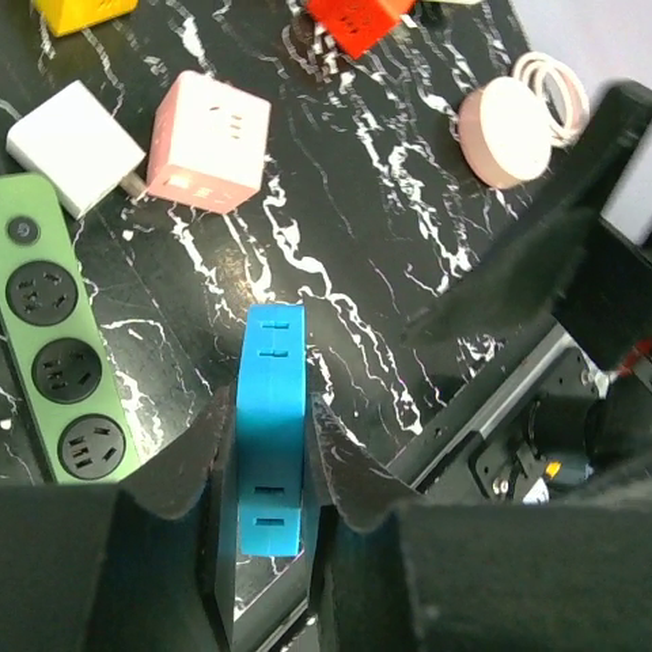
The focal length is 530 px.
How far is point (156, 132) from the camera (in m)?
0.34
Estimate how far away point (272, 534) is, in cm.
14.2
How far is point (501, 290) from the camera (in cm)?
21.5
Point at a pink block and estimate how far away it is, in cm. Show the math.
Location: (208, 143)
Endpoints: (194, 205), (225, 84)
Apparent size = √((225 - 194)² + (205 - 84)²) = 125 px
Actual size ≈ 7.9 cm
Distance from the camera = focal length · actual size / apparent size = 530 · 7.9 / 125 = 33.5 cm
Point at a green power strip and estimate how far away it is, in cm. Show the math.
Location: (15, 216)
Endpoints: (9, 343), (93, 316)
Apparent size = √((93 - 9)² + (343 - 316)²) = 88 px
Actual size ≈ 4.6 cm
Distance from the camera = focal length · actual size / apparent size = 530 · 4.6 / 88 = 27.7 cm
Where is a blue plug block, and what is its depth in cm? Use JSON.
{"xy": [272, 381], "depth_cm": 12.8}
